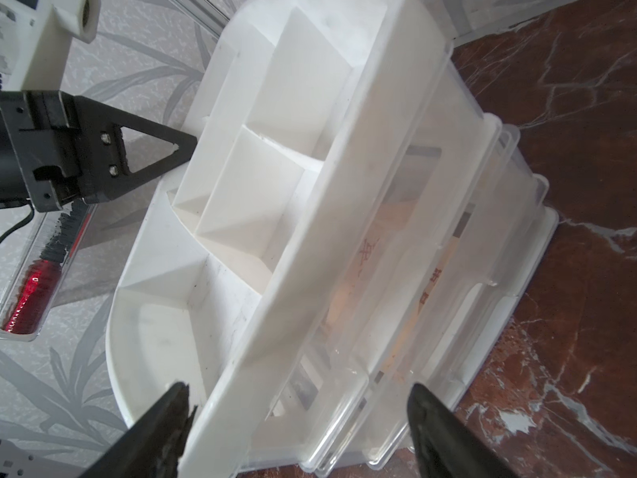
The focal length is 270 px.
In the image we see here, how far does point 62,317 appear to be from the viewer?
0.516 meters

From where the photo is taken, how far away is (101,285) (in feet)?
1.788

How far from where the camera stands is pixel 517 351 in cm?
23.5

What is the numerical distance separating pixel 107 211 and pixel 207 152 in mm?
478

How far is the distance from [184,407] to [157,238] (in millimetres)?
199

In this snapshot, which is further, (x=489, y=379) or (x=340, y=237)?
(x=489, y=379)

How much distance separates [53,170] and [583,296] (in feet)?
1.242

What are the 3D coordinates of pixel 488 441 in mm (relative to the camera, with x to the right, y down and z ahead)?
(136, 152, 229)

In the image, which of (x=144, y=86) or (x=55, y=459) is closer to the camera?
(x=144, y=86)

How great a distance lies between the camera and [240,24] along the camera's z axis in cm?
18.2

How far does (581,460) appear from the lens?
0.194 meters

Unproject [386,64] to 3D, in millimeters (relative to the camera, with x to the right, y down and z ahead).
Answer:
(25, -61, 103)

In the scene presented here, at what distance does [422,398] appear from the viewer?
0.286 feet

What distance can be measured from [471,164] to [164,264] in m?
0.265

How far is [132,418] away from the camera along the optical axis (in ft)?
0.475

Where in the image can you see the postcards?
(371,259)

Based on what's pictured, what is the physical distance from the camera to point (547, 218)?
0.242m

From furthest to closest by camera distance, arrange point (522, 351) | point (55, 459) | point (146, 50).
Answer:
1. point (55, 459)
2. point (146, 50)
3. point (522, 351)
